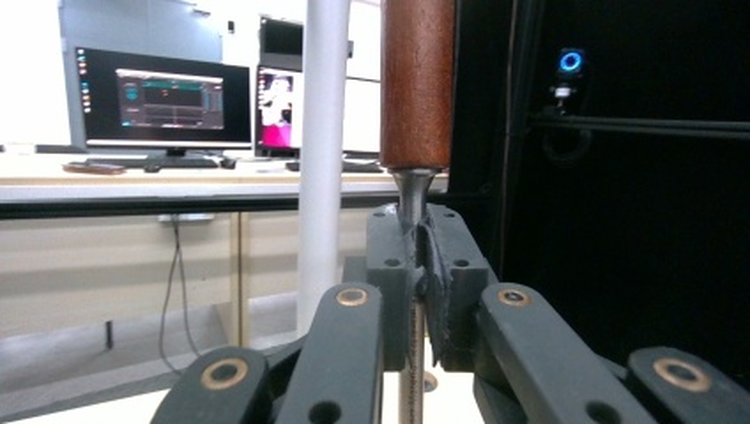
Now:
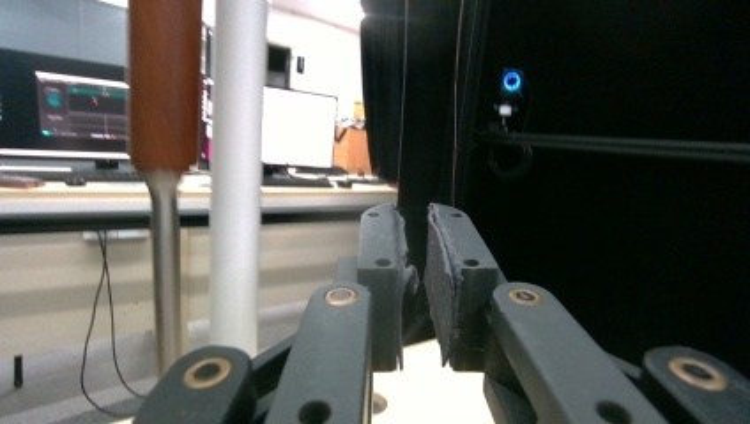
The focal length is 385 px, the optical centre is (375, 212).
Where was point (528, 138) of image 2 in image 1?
[586, 121]
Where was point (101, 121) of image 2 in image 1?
[171, 111]
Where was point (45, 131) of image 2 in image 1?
[124, 123]
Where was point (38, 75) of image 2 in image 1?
[119, 71]
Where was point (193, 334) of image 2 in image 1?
[252, 311]
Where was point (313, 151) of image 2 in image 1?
[363, 136]
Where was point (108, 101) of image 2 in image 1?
[177, 93]
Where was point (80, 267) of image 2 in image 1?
[156, 246]
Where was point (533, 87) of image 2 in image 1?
[594, 67]
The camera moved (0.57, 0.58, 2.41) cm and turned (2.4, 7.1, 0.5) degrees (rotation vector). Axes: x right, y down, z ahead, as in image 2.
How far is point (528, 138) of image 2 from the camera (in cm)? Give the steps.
Match in image 1: (586, 121)
Lens distortion: small
With the camera's turn undone = (586, 121) rotated by (-2.4, -7.1, -0.5) degrees = (525, 141)
Shift in x = 525 − 528 = -3 px, too small to triangulate
Depth by eye ≈ 124.3 cm
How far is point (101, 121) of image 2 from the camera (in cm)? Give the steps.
Match in image 1: (171, 111)
Lens distortion: small
With the camera's turn undone = (171, 111) rotated by (-2.4, -7.1, -0.5) degrees = (107, 123)
Shift in x = 107 − 101 = 6 px, too small to triangulate
Depth by eye ≈ 137.9 cm
